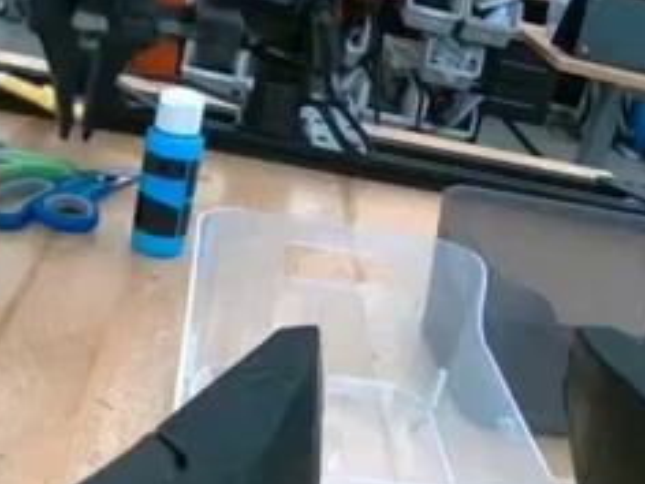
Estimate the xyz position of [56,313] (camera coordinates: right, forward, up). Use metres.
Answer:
(-0.136, 0.458, -0.036)

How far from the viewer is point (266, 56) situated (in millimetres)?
731

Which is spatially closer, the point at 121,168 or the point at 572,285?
the point at 572,285

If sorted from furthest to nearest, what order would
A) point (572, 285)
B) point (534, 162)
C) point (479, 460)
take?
point (534, 162) > point (572, 285) > point (479, 460)

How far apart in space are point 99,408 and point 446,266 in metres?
0.18

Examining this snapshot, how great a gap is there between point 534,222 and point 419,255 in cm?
11.9

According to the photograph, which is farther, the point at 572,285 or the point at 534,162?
the point at 534,162

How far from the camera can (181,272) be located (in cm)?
53.1

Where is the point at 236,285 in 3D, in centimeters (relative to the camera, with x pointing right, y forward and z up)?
(-4.1, 43.0, -2.1)

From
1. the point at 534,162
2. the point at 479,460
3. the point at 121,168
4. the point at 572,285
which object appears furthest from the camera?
the point at 534,162

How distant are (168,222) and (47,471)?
215mm

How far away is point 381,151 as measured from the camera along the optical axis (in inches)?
31.08

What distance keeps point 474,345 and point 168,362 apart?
0.489 feet

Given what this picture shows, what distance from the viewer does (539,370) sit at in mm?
426

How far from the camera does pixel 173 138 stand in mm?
518

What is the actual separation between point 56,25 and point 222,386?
480 millimetres

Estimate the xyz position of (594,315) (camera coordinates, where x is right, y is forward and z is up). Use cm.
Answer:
(17.6, 56.4, -4.7)

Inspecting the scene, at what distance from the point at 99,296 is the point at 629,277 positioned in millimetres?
326

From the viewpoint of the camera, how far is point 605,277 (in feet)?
1.82

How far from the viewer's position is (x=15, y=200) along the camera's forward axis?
0.56 m

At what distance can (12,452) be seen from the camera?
35.5 centimetres

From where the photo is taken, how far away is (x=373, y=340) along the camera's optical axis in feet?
1.55

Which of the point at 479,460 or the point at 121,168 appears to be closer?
the point at 479,460
